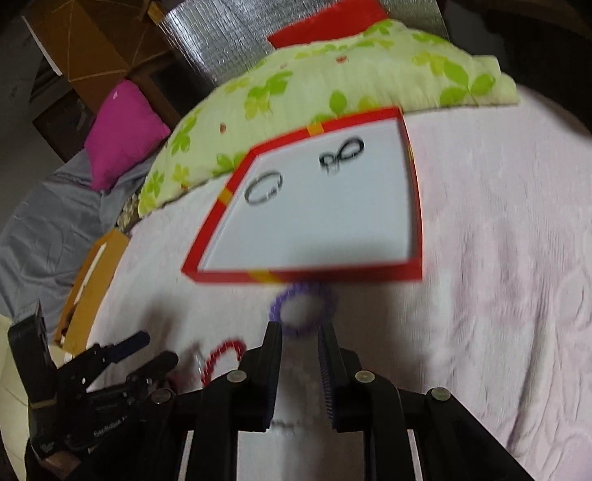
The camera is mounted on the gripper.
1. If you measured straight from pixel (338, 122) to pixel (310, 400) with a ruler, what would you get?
Roughly 368 mm in a straight line.
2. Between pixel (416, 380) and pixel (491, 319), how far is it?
That's roughly 71 mm.
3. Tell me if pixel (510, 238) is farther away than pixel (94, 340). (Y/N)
N
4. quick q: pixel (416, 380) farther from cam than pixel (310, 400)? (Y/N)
N
